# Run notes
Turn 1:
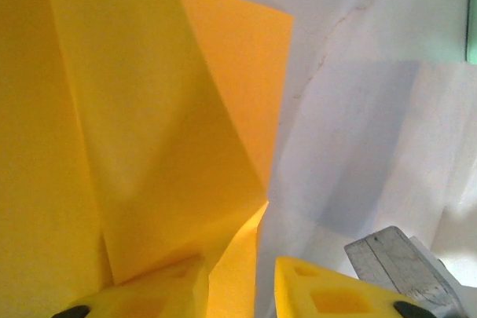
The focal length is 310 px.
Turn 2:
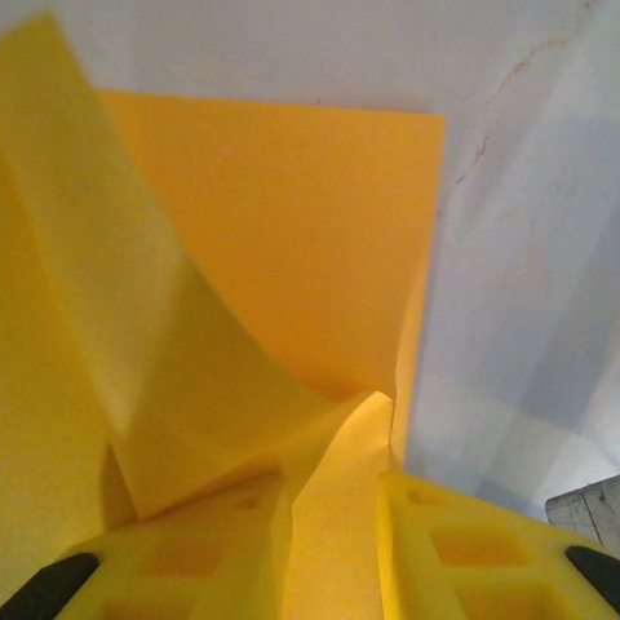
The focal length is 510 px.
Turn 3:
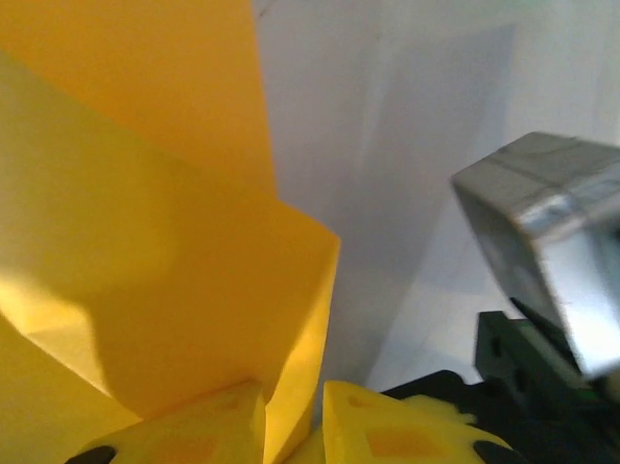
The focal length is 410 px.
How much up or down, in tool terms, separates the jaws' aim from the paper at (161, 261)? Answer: Around 34 mm up, I think.
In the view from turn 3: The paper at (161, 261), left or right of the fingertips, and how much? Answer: That's 27 mm to the left.
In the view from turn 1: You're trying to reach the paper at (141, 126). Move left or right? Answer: Left, I think.
